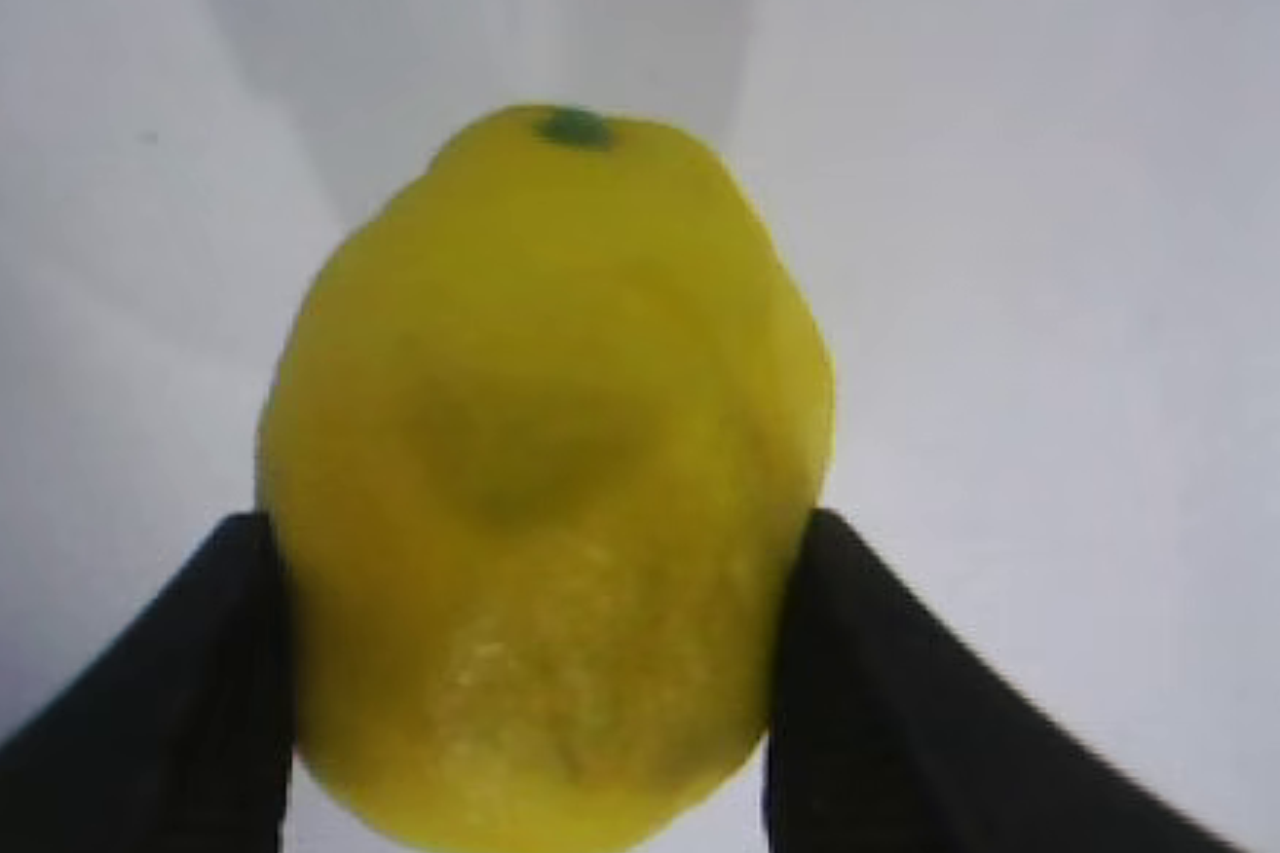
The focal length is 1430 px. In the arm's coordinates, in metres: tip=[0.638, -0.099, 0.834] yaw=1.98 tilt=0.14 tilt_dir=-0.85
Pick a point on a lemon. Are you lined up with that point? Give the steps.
Lemon: at (539, 495)
Spot straight below the gripper: (525, 610)
Offset right in the picture ≈ 0.002 m
Offset up in the picture ≈ 0.021 m
Picture right, in the arm's axes = (cos(yaw), sin(yaw)) = (cos(1.98), sin(1.98)) = (-0.398, 0.917)
Picture up, in the arm's axes = (-sin(yaw), cos(yaw)) = (-0.917, -0.398)
Move = offset right * picture right + offset up * picture up = 0.002 * (-0.398, 0.917) + 0.021 * (-0.917, -0.398) = (-0.020, -0.007) m
Target = tip + move = (0.638, -0.099) + (-0.020, -0.007) = (0.618, -0.106) m
Length of the move = sqrt((-0.020)^2 + (-0.007)^2) = 0.021 m
Lined up (within 0.02 m)? 0.021 >= 0.02, so no
